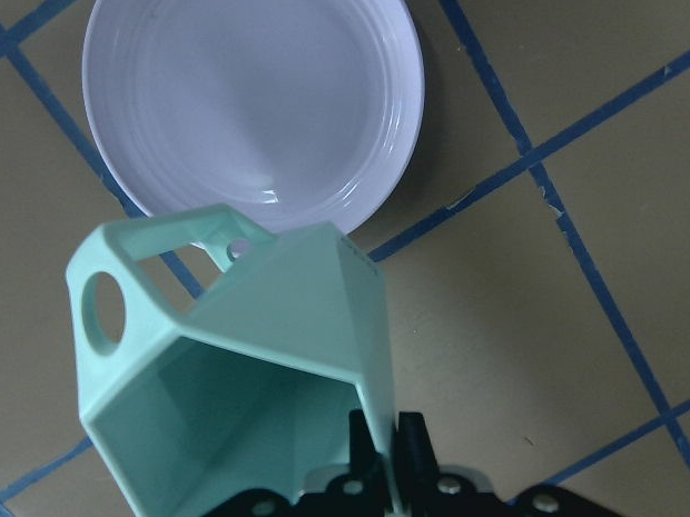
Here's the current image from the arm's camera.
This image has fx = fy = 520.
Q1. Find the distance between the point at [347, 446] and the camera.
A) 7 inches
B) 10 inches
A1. A

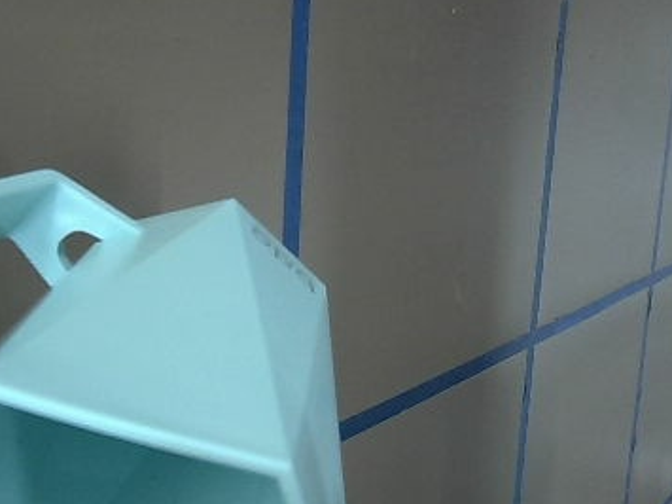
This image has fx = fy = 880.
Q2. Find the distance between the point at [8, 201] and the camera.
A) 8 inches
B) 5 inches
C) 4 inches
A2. A

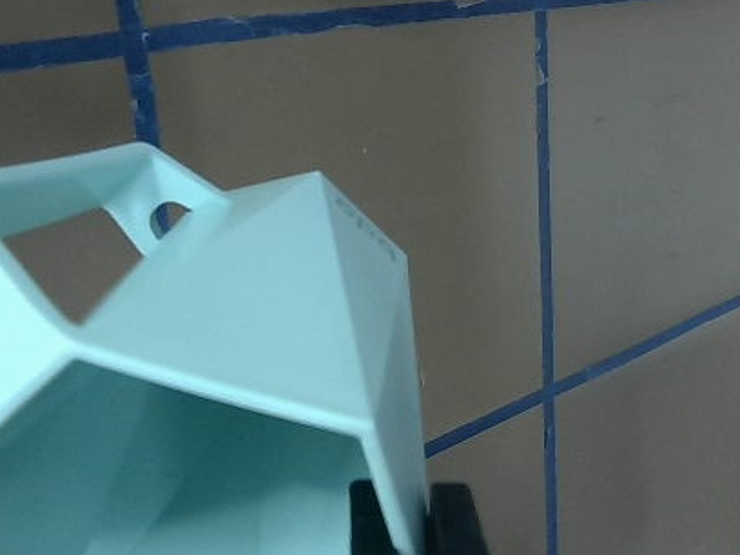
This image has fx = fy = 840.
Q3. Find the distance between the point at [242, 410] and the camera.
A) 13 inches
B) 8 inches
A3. B

